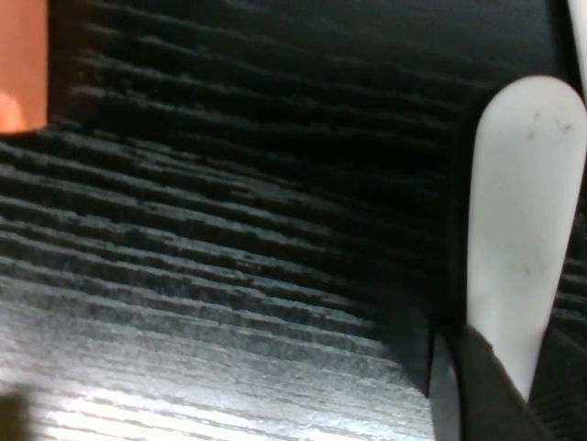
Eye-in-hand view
Please report the distance between the lens and the whitish rounded handle at [527, 229]. Answer: Around 0.121 m.
Please tell me the depth of pixel [14, 249] as seen from the camera. Answer: Around 0.112 m.
Check: pixel [262, 211] nearer than 0.3 m to camera? (Y/N) Answer: Y.
How far away does pixel [18, 98] sit from the point where this was shot? Answer: About 0.093 m from the camera.
Is pixel [545, 19] in excess of 0.055 m from the lens? (Y/N) Answer: Y.
Say how far pixel [14, 249] is from the whitish rounded handle at [527, 229]. Answer: About 0.107 m.
What's the depth to pixel [156, 64]? Answer: Pixel [156, 64] sits about 0.106 m away.
